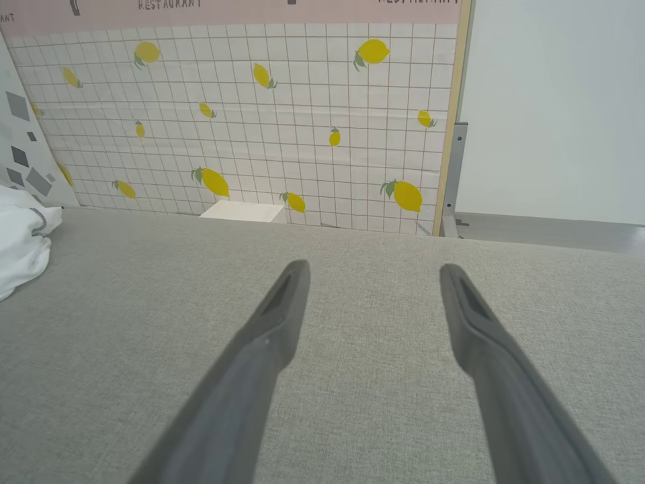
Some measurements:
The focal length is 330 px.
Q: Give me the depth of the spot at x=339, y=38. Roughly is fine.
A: 73 centimetres
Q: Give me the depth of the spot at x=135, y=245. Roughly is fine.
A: 44 centimetres
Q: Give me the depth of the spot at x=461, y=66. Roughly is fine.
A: 68 centimetres
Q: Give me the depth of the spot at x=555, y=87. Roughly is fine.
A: 77 centimetres
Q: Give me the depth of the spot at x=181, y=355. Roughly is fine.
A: 28 centimetres
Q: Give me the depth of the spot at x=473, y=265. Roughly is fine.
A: 36 centimetres
